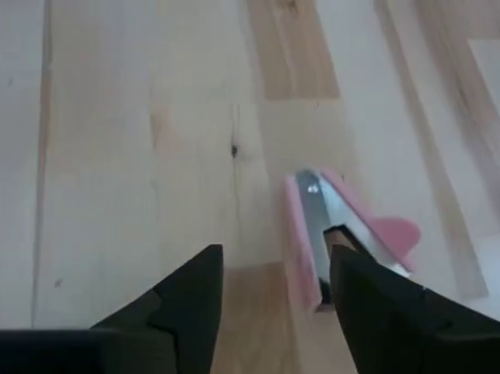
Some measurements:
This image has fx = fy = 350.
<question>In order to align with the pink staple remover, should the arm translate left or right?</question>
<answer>From what I can see, right.</answer>
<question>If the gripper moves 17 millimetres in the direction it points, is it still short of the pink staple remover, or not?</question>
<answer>Yes</answer>
